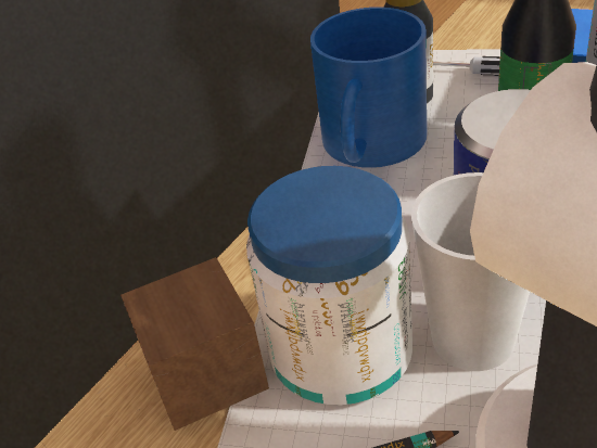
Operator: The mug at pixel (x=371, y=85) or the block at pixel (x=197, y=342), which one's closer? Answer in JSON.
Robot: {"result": "block"}
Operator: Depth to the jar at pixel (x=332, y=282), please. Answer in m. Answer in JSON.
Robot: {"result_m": 0.384}
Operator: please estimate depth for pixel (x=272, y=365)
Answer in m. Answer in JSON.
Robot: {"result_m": 0.462}
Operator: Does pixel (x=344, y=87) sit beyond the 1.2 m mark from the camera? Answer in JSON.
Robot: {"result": false}
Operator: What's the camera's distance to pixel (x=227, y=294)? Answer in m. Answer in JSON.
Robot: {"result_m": 0.442}
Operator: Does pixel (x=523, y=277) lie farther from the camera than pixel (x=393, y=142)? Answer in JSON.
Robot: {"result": false}
